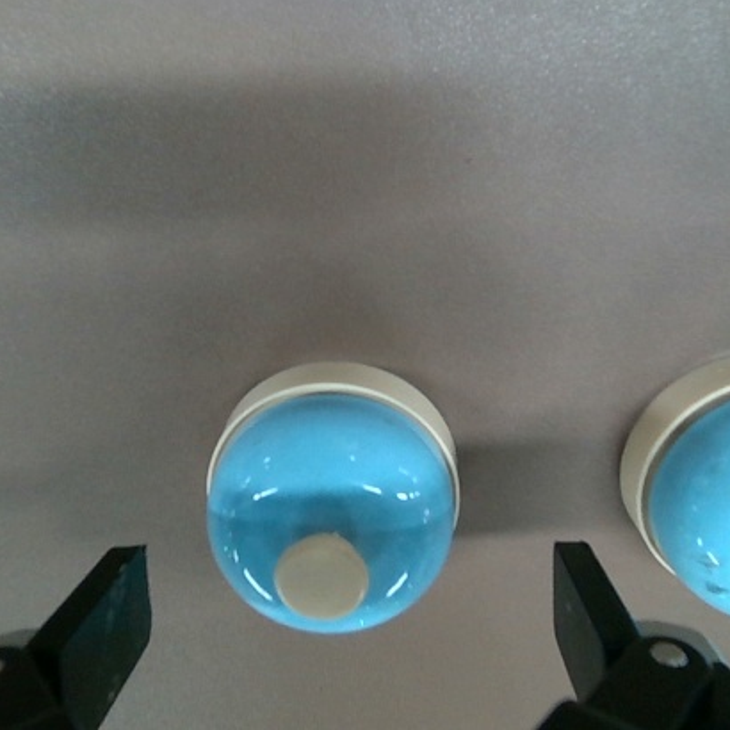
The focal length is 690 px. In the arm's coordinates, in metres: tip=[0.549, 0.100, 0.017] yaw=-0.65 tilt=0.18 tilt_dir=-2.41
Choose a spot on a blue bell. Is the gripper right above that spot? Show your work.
Blue bell: at (333, 520)
Where the gripper would land: (350, 556)
Gap right in the image: about -0.002 m
Gap up in the image: about 0.021 m
Image right, in the arm's axes = (cos(yaw), sin(yaw)) = (cos(-0.65), sin(-0.65)) = (0.796, -0.605)
Image up, in the arm's axes = (-sin(yaw), cos(yaw)) = (0.605, 0.796)
Move = gap right * image right + gap up * image up = -0.002 * (0.796, -0.605) + 0.021 * (0.605, 0.796) = (0.011, 0.018) m
Goal = tip + move = (0.549, 0.100) + (0.011, 0.018) = (0.560, 0.118) m
Length of the move = sqrt(0.011^2 + 0.018^2) = 0.021 m
Lined up (within 0.02 m)? 0.021 >= 0.02, so no
